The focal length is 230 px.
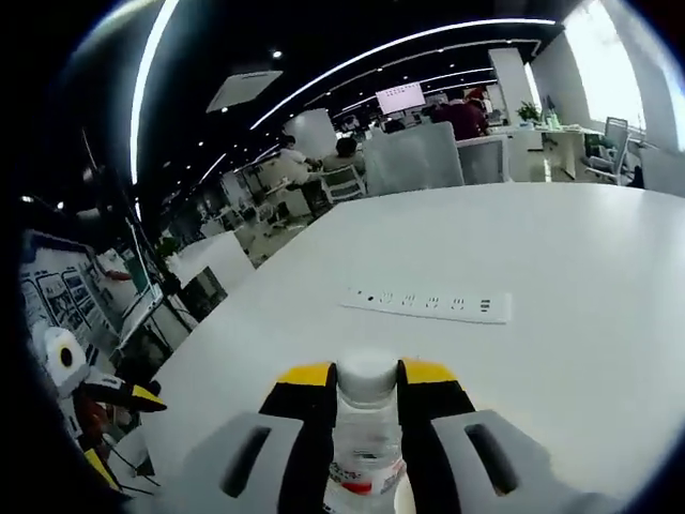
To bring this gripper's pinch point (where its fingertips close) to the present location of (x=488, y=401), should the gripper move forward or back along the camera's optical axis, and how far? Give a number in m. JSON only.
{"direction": "forward", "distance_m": 0.061}

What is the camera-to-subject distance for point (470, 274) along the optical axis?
37.5cm

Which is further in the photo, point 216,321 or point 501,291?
point 216,321

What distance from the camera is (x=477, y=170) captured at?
3.294ft

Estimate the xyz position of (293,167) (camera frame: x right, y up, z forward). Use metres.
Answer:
(-1.048, 1.438, 3.180)

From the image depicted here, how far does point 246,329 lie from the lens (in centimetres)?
46.1

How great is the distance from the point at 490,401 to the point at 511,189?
69.5 cm

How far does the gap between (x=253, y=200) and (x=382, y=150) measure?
4.874 m

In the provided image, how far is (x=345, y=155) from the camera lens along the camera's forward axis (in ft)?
8.351

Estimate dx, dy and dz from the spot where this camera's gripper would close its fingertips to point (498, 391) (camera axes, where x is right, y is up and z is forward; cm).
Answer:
(14.6, -9.5, 6.5)

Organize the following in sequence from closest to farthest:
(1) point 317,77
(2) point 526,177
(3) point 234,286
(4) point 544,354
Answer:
1. (4) point 544,354
2. (3) point 234,286
3. (2) point 526,177
4. (1) point 317,77

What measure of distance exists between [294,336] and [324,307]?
0.085 m

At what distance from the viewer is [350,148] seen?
8.122 ft

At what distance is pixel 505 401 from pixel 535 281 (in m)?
0.215

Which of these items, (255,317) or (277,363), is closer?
(277,363)

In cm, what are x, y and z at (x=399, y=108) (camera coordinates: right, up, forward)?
(51.6, 205.1, 252.4)

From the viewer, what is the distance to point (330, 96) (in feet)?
14.473

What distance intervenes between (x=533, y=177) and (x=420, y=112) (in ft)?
6.039

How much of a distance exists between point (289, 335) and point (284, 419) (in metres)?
0.373

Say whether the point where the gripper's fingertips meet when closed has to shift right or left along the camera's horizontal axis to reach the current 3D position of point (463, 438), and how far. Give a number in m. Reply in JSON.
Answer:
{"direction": "right", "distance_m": 0.021}

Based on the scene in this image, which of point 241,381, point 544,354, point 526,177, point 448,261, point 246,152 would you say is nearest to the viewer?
point 544,354

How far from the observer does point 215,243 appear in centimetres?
176.8

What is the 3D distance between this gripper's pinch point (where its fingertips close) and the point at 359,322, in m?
0.253

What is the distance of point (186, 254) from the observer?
6.975 feet

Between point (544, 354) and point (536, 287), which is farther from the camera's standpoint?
point (536, 287)

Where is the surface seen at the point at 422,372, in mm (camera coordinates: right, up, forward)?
(30, -55, 98)

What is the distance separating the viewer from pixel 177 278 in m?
0.686
